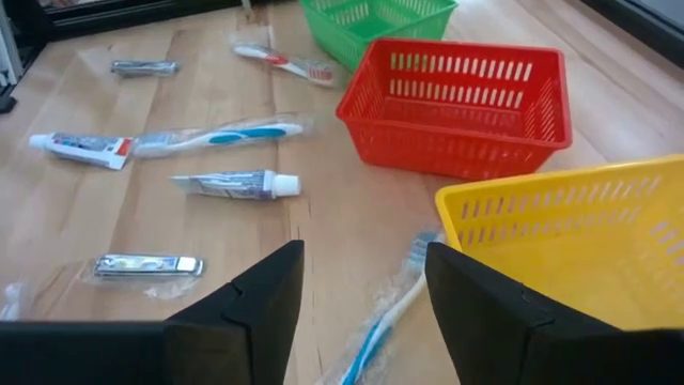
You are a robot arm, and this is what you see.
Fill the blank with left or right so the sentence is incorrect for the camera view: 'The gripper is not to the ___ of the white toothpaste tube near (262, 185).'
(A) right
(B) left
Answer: A
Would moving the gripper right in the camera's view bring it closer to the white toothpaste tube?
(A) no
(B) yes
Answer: A
